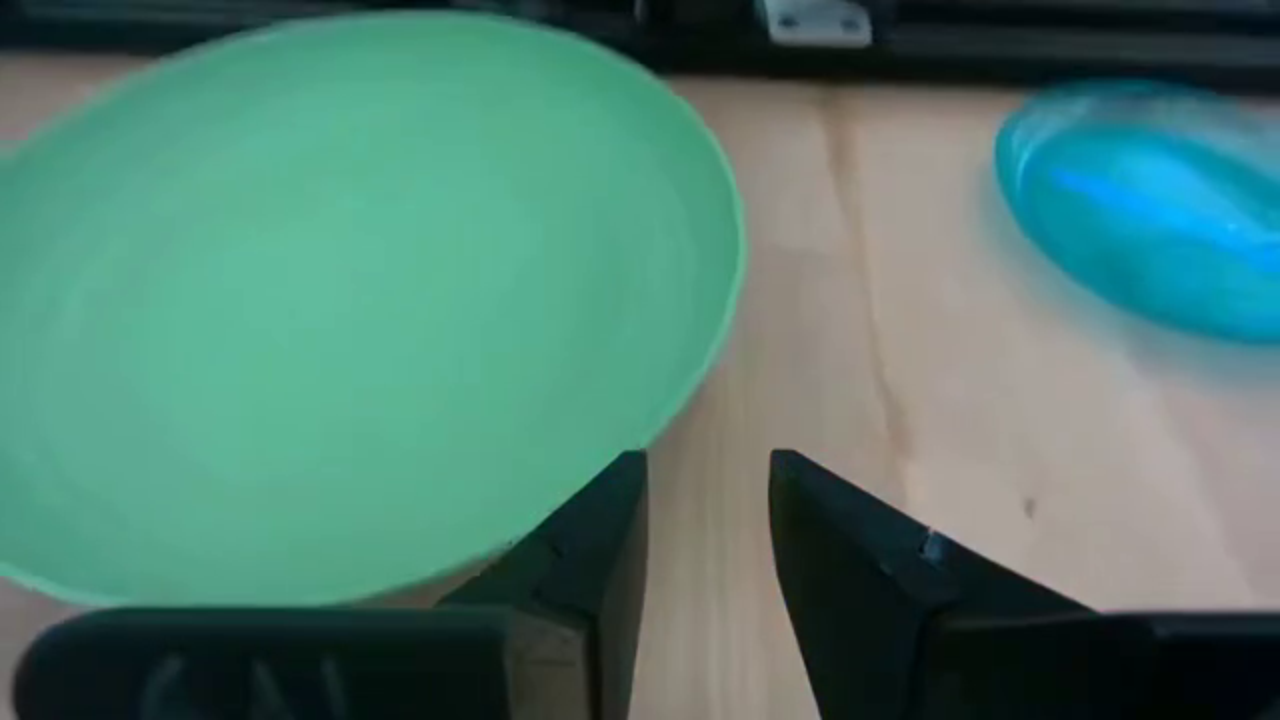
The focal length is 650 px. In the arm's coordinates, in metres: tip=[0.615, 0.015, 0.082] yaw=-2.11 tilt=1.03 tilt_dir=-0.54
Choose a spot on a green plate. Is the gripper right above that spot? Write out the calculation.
Green plate: pixel (375, 251)
Going straight down, the gripper lands at: (681, 621)
Error right in the image ≈ -0.113 m
Error up in the image ≈ 0.133 m
Image right, in the arm's axes = (cos(yaw), sin(yaw)) = (cos(-2.11), sin(-2.11)) = (-0.513, -0.858)
Image up, in the arm's axes = (-sin(yaw), cos(yaw)) = (0.858, -0.513)
Move = error right * image right + error up * image up = -0.113 * (-0.513, -0.858) + 0.133 * (0.858, -0.513) = (0.172, 0.029) m
New position = tip + move = (0.615, 0.015) + (0.172, 0.029) = (0.787, 0.044) m
Length of the move = sqrt(0.172^2 + 0.029^2) = 0.174 m
Lined up (within 0.02 m)? 0.174 >= 0.02, so no
